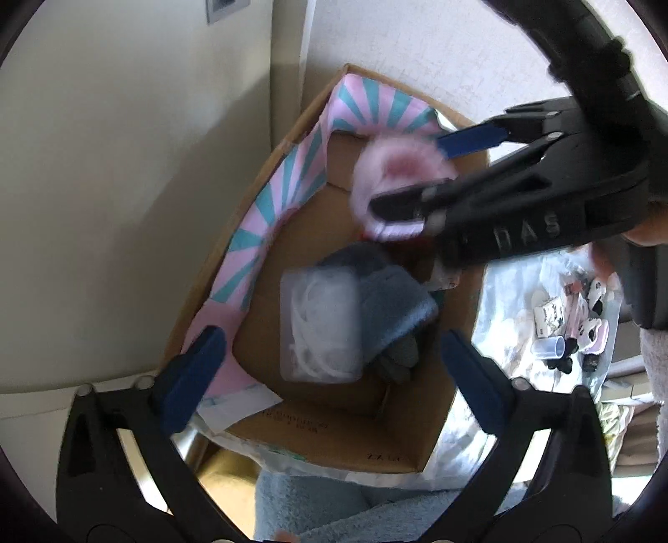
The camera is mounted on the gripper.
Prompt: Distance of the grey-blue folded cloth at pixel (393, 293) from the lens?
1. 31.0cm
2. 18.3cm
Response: 2

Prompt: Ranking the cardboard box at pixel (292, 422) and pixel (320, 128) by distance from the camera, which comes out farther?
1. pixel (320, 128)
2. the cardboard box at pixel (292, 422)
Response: 1

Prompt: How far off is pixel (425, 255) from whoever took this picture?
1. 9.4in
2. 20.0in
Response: 1

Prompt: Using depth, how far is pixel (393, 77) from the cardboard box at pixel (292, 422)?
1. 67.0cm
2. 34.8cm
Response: 2

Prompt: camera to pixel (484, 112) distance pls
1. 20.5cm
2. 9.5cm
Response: 1

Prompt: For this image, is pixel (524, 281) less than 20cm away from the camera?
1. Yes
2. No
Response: 2

